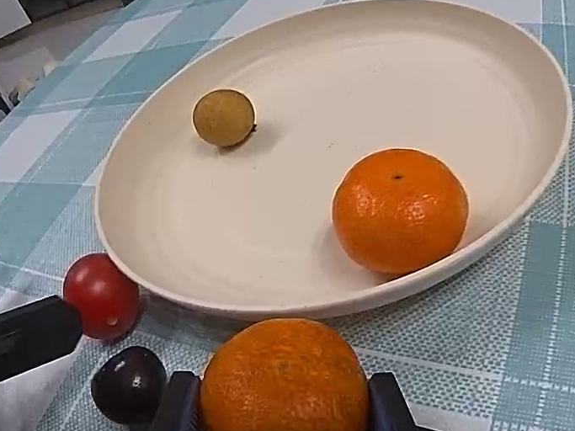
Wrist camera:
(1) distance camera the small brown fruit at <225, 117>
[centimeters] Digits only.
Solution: 22.9
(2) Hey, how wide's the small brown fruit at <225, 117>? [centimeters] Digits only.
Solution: 2.9
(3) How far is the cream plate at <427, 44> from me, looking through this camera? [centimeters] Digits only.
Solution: 24.4
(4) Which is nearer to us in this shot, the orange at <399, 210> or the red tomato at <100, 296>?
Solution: orange
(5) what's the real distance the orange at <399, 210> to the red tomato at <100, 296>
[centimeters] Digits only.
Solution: 10.7
